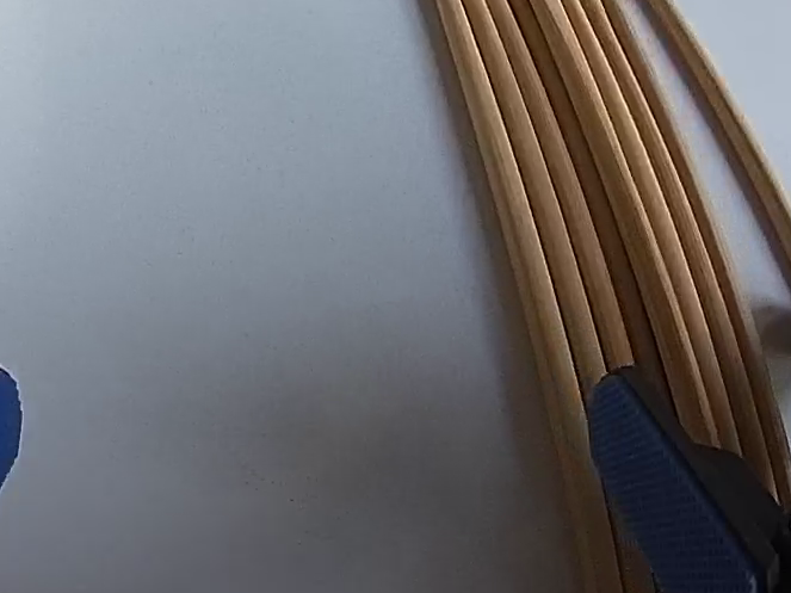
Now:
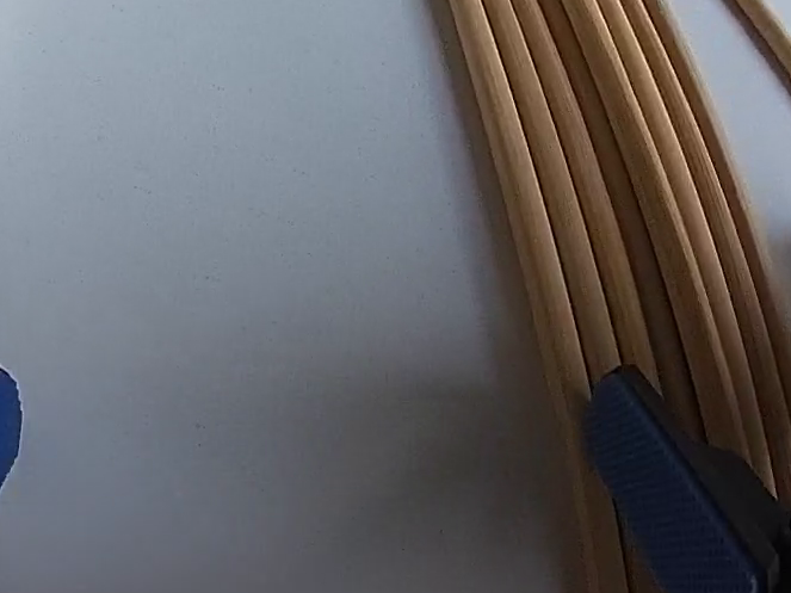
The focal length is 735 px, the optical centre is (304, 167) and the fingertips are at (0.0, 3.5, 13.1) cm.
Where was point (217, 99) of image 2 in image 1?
[249, 166]
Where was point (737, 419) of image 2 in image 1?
[714, 442]
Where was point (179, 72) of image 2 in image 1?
[212, 140]
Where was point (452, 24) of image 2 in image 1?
[462, 100]
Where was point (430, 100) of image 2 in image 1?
[440, 169]
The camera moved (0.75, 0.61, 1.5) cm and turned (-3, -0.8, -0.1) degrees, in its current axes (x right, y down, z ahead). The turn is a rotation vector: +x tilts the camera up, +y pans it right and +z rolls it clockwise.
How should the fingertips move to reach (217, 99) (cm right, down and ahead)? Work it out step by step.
Same point in image 1: (249, 166)
Lens distortion: small
With the camera's turn undone = (249, 166) rotated by (3, 0.8, 0.1) degrees = (259, 127)
Disparity in x = 259 - 217 = 42 px
Pixels from centre = 259 - 304 = -45 px
Depth = (focal length * move right - pixels from centre * move ahead) / disparity = (735 * 0.75 - (-45) * 1.5) / 42 = (551.25 - (-67.5)) / 42 = 618.75 / 42 = 14.7 cm
Right of the camera = (x - centre x) * depth / focal length = (217 - 304) * 14.7 / 735 = -1.7 cm
Down from the camera = (y - centre y) * depth / focal length = (99 - 167) * 14.7 / 735 = -1.4 cm
Offset = (right, down, depth) - fingertips = (-1.7, -1.4, 14.7) - (0.0, 3.5, 13.1) = (-1.7, -4.9, 1.6) cm
If I closed now, would that point be between the fingertips? no
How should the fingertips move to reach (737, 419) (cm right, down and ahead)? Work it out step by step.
Same point in image 1: (714, 442)
Lens distortion: too large to triangulate
Depth ~ 11.1 cm
Right of the camera ~ 7.9 cm
Down from the camera ~ 4.6 cm
Offset = (right, down, depth) - fingertips = (7.9, 4.6, 11.1) - (0.0, 3.5, 13.1) = (7.9, 1.1, -2.0) cm
If I closed now, would that point be between the fingertips? no
